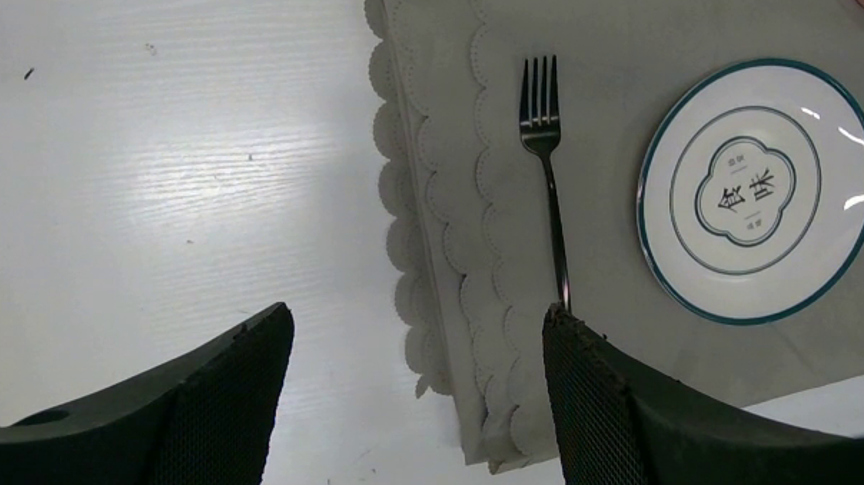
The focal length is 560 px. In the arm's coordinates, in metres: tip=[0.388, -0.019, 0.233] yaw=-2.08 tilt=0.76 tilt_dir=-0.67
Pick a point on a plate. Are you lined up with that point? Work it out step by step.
Plate: pixel (758, 193)
Where the gripper would land if lowered straight down: (375, 230)
Gap right in the picture ≈ 0.267 m
Gap up in the picture ≈ 0.026 m
Picture right, in the arm's axes = (cos(yaw), sin(yaw)) = (cos(-2.08), sin(-2.08)) = (-0.487, -0.873)
Picture up, in the arm's axes = (-sin(yaw), cos(yaw)) = (0.873, -0.487)
Move = gap right * picture right + gap up * picture up = 0.267 * (-0.487, -0.873) + 0.026 * (0.873, -0.487) = (-0.107, -0.246) m
New position = tip + move = (0.388, -0.019) + (-0.107, -0.246) = (0.281, -0.265) m
Distance to move = sqrt((-0.107)^2 + (-0.246)^2) = 0.268 m
Lined up (within 0.02 m)? 0.268 >= 0.02, so no
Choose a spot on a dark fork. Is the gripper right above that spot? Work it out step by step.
Dark fork: pixel (540, 116)
Where the gripper would land if lowered straight down: (375, 230)
Gap right in the picture ≈ 0.104 m
Gap up in the picture ≈ 0.074 m
Picture right, in the arm's axes = (cos(yaw), sin(yaw)) = (cos(-2.08), sin(-2.08)) = (-0.487, -0.873)
Picture up, in the arm's axes = (-sin(yaw), cos(yaw)) = (0.873, -0.487)
Move = gap right * picture right + gap up * picture up = 0.104 * (-0.487, -0.873) + 0.074 * (0.873, -0.487) = (0.014, -0.127) m
New position = tip + move = (0.388, -0.019) + (0.014, -0.127) = (0.402, -0.146) m
Distance to move = sqrt(0.014^2 + (-0.127)^2) = 0.128 m
Lined up (within 0.02 m)? 0.128 >= 0.02, so no
